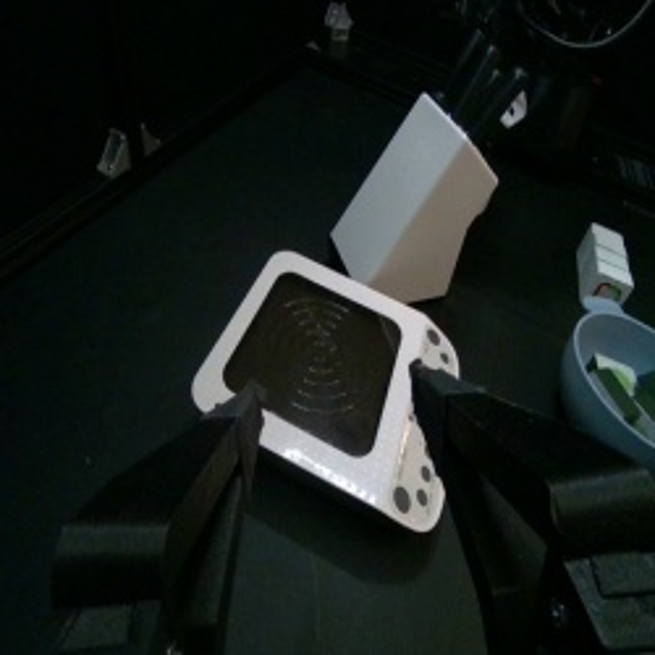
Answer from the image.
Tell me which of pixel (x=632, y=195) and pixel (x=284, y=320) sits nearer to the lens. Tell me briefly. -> Closer: pixel (x=284, y=320)
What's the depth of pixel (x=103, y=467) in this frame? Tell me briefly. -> 29.4 cm, roughly.
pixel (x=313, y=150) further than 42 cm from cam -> yes
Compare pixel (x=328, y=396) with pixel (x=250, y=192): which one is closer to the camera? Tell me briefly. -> Pixel (x=328, y=396) is in front.
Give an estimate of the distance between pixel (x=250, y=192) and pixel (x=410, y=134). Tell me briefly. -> Somewhere around 21.2 cm.
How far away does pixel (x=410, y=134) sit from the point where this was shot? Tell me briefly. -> Maybe 39.2 cm.
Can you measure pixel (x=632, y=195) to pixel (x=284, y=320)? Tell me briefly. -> ~64.9 cm
